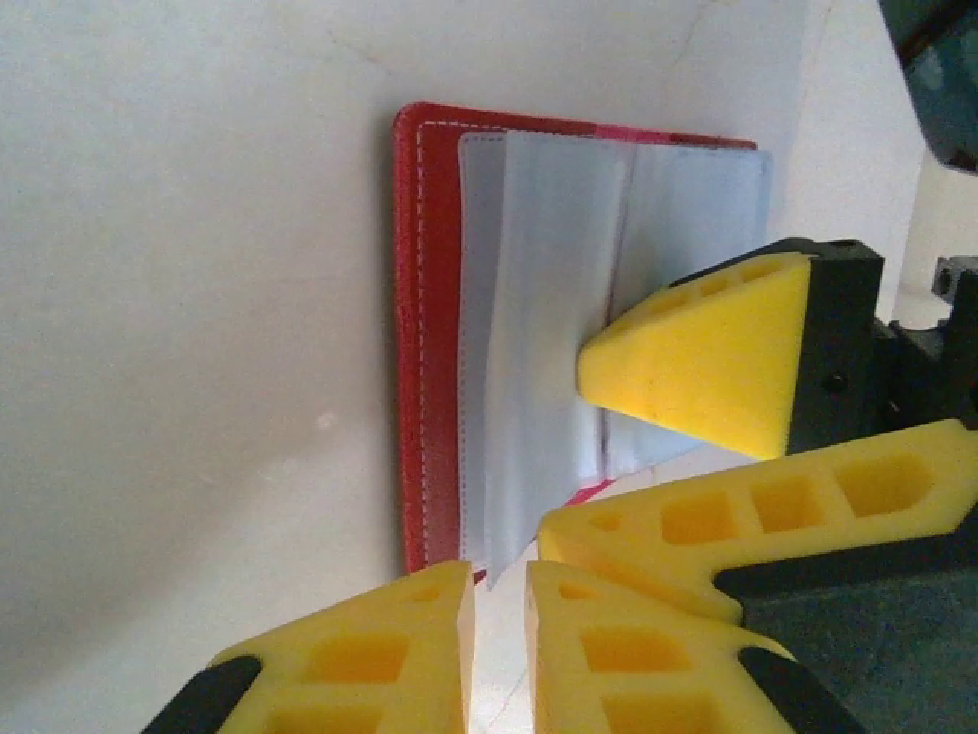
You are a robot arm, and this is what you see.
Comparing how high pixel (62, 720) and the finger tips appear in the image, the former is lower.
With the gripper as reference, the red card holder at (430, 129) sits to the left.
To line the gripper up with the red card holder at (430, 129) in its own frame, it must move 6.4cm up.
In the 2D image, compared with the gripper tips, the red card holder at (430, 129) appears higher.
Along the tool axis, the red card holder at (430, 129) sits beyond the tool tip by 4.5cm.
